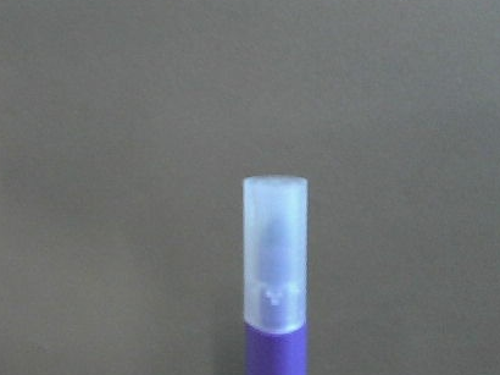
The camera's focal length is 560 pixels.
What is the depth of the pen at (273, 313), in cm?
12.9
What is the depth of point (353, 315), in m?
0.23
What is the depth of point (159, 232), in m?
0.24
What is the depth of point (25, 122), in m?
0.25
